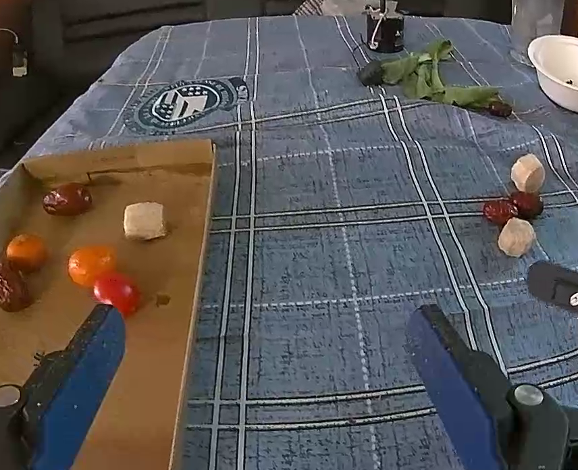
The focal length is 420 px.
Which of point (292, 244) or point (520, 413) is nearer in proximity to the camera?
point (520, 413)

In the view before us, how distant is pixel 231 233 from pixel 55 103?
1393 mm

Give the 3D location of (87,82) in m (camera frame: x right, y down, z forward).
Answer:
(-0.765, -0.567, 1.368)

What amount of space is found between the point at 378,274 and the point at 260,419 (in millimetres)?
127

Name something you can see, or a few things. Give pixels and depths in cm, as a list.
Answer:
- cardboard tray (147, 389): 22.3 cm
- pale block (144, 221): 29.6 cm
- red tomato (115, 292): 24.5 cm

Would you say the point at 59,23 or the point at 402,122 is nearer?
the point at 402,122

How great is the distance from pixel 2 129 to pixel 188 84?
104.9 centimetres

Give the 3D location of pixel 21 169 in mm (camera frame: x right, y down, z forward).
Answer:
(-258, -59, 340)

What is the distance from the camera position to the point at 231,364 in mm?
239

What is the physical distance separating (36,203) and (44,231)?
4.7cm

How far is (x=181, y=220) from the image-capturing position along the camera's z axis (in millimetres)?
324

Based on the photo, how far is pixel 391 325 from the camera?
25.3 cm

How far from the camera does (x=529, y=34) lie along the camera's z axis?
504mm

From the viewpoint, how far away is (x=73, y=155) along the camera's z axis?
0.346 m

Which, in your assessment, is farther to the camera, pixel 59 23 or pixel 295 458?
pixel 59 23

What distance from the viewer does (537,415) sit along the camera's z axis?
6.7cm

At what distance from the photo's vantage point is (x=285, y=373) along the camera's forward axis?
0.234 meters

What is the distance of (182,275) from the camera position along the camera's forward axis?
285mm
